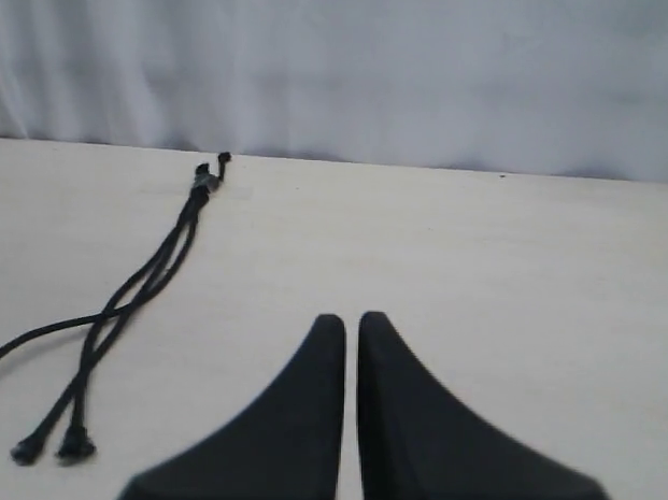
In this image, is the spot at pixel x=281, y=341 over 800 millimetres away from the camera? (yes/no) no
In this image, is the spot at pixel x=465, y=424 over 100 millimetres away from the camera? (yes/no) no
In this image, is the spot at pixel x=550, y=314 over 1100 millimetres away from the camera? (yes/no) no
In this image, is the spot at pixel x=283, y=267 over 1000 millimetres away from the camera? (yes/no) no
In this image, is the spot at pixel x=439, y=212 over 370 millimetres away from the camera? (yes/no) yes
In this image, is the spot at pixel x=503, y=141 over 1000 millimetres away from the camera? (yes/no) no
